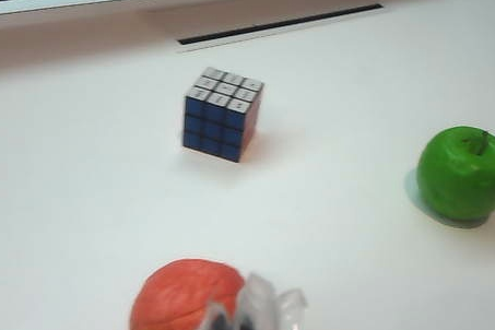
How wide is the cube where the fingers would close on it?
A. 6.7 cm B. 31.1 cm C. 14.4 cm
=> A.
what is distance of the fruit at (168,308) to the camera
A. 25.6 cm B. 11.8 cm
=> A.
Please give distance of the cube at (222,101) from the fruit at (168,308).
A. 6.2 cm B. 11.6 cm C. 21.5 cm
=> C.
